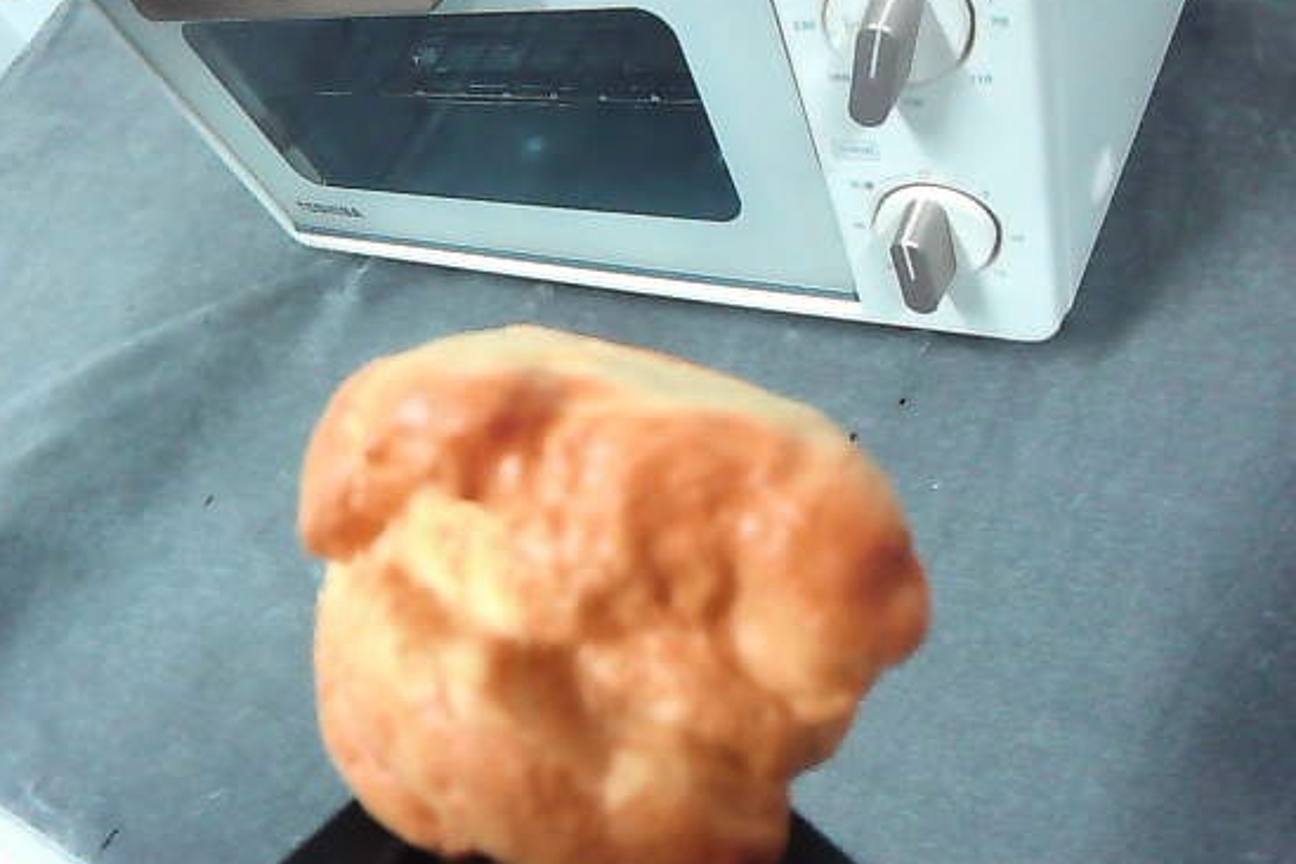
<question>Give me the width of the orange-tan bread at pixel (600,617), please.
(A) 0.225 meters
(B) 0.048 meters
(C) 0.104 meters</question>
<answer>(B) 0.048 meters</answer>
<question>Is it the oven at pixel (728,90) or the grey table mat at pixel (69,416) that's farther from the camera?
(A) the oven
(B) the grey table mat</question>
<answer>(B) the grey table mat</answer>
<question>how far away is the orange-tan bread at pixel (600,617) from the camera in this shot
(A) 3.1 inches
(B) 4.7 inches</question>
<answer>(A) 3.1 inches</answer>
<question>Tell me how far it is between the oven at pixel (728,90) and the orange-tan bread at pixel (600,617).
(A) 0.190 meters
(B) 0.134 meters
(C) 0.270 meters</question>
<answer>(C) 0.270 meters</answer>
